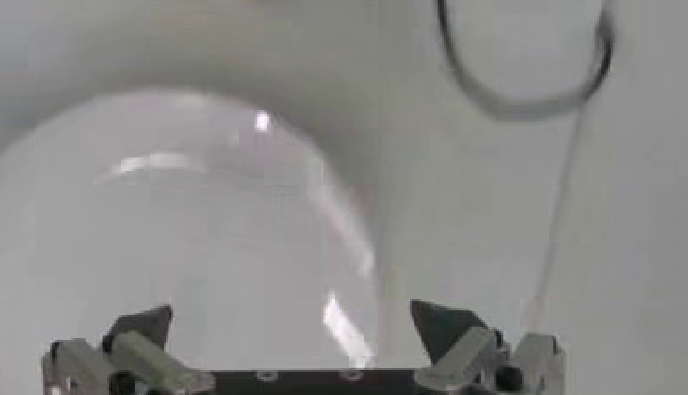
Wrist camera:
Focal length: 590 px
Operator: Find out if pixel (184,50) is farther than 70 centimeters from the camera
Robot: No
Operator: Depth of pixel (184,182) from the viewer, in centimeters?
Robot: Approx. 41.1 centimeters
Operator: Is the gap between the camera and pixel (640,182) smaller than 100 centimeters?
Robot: Yes
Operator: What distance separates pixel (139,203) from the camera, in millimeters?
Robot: Approx. 400 millimeters
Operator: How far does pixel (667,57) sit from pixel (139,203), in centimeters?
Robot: Approx. 50.2 centimeters
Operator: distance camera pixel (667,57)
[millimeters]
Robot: Approx. 588 millimeters
